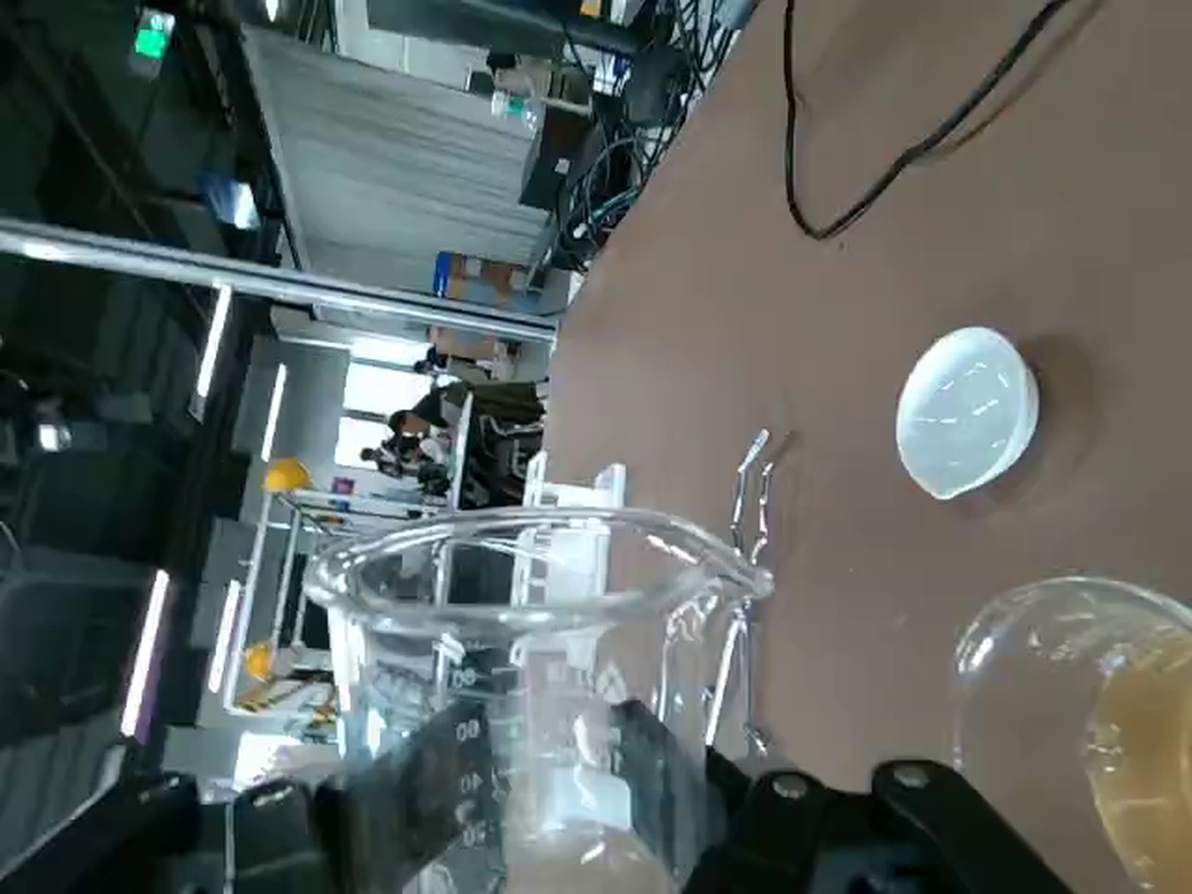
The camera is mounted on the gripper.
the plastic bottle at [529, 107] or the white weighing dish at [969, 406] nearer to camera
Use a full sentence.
Of the two, the plastic bottle at [529, 107] and the white weighing dish at [969, 406], the one nearest the camera is the white weighing dish.
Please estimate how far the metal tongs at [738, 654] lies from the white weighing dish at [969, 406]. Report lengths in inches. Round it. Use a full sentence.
Going straight from the metal tongs at [738, 654] to the white weighing dish at [969, 406] covers 10 inches.
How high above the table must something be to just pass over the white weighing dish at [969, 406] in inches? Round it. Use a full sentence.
The top of the white weighing dish at [969, 406] is 1 inch above the table.
